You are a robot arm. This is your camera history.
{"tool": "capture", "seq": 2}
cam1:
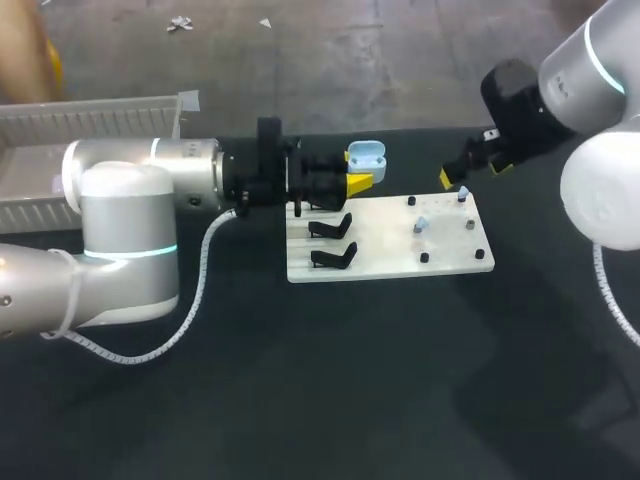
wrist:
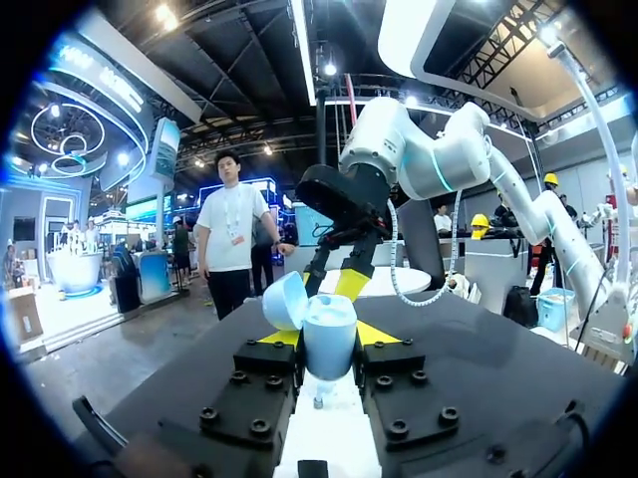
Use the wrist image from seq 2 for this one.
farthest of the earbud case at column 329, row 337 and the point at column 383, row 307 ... The point at column 383, row 307
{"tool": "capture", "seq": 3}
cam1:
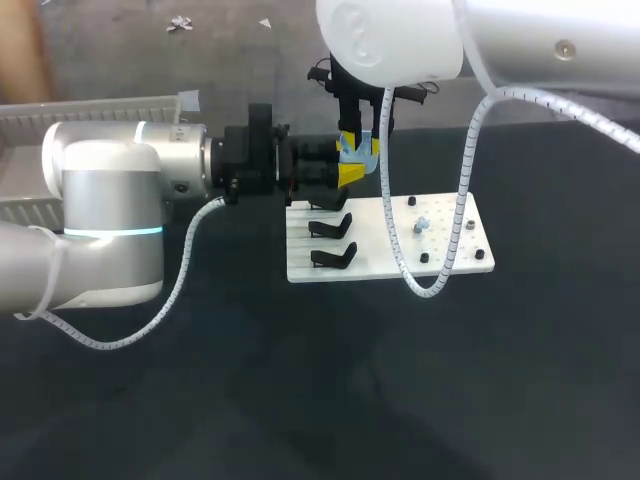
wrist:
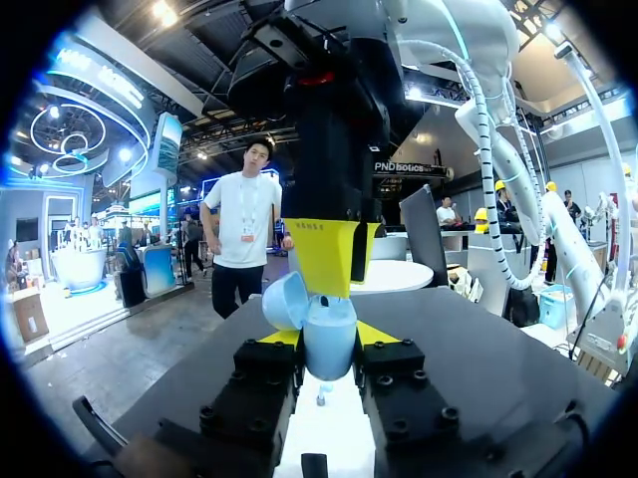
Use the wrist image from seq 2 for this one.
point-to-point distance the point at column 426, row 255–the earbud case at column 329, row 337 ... 113.9 centimeters
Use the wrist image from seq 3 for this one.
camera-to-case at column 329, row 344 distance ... 8.9 centimeters
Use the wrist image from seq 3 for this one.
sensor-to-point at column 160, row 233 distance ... 250.2 centimeters
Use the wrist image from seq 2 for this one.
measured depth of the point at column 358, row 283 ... 19.8 centimeters
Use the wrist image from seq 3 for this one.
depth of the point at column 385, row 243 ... 142.5 centimeters
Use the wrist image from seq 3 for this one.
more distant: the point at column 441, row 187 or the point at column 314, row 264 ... The point at column 441, row 187
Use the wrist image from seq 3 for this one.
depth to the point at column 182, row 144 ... 510.7 centimeters
